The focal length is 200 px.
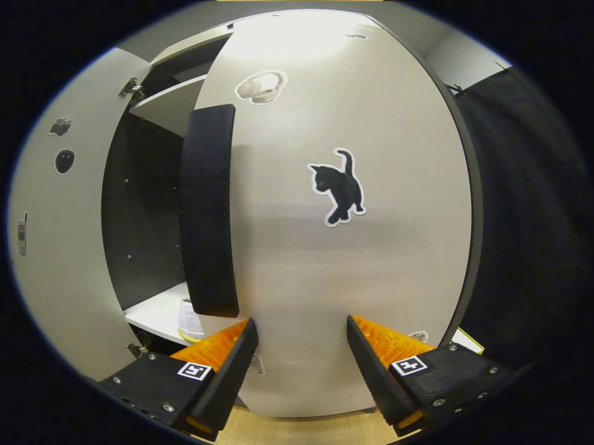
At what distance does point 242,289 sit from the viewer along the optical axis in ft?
0.480

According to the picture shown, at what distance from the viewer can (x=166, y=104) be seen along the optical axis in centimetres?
27.8

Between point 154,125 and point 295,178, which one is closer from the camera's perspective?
point 295,178

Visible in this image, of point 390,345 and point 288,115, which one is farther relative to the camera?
point 288,115

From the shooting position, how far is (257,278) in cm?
14.6

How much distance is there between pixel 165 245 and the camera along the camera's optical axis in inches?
16.87

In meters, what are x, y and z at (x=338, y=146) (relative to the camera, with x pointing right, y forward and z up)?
(0.032, 0.140, 0.067)

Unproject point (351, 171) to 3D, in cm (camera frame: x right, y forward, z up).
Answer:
(4.1, 14.1, 4.4)

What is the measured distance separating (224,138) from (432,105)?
0.679 ft

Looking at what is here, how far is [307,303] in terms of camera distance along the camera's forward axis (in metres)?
0.146

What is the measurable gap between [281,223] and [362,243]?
2.51 inches

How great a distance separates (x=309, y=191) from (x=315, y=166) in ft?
0.074

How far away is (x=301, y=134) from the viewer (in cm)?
14.0

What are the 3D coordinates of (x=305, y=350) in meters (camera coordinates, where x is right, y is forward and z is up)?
(0.008, 0.149, -0.135)

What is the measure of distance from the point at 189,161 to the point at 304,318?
0.521ft

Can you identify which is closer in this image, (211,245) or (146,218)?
(211,245)

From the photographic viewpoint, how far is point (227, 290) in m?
0.110

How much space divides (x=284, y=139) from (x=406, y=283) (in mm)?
169

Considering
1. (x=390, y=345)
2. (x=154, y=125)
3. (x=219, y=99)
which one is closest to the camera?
(x=390, y=345)

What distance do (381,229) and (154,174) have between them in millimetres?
497

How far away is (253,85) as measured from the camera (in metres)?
0.138

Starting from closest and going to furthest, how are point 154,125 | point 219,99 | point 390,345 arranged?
point 390,345 < point 219,99 < point 154,125

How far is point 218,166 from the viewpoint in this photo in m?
0.103
